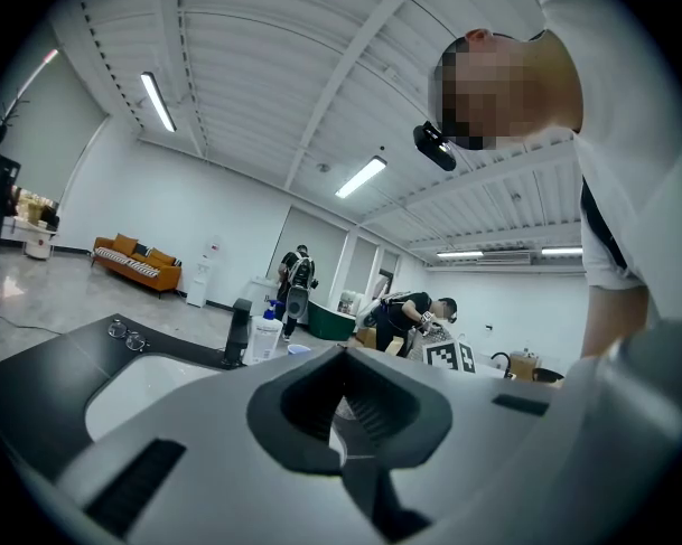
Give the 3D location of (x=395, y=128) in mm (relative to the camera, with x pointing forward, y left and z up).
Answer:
(1505, -619, 1637)

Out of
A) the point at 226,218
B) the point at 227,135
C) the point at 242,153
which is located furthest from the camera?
the point at 226,218

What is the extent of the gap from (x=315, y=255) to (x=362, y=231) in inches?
56.91

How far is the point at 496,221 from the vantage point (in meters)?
2.329

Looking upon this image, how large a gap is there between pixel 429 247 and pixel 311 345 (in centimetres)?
358.7

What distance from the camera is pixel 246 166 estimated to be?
2838 mm

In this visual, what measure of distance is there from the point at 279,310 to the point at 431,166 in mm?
3025

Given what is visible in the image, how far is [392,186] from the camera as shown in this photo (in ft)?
8.458

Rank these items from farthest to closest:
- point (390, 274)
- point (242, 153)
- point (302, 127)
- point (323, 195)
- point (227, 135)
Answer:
point (390, 274)
point (323, 195)
point (242, 153)
point (227, 135)
point (302, 127)

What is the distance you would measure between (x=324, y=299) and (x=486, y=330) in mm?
4207

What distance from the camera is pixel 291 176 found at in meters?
2.747

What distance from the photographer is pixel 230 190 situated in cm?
291.9

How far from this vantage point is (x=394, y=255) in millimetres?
4951

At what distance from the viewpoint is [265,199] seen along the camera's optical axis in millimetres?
3284

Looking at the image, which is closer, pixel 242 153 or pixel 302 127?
pixel 302 127

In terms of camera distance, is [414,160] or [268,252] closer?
[414,160]

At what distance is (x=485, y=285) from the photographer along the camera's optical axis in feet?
11.812

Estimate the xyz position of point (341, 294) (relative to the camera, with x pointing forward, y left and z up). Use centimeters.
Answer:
(410.1, 0.1, -54.8)

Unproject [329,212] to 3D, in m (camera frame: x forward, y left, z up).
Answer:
(3.983, 0.276, 1.482)

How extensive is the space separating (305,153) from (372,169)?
122.1 centimetres

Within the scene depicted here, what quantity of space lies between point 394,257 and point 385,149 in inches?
136.26

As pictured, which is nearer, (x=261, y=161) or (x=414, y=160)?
(x=414, y=160)

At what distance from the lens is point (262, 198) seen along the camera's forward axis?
3.247 metres
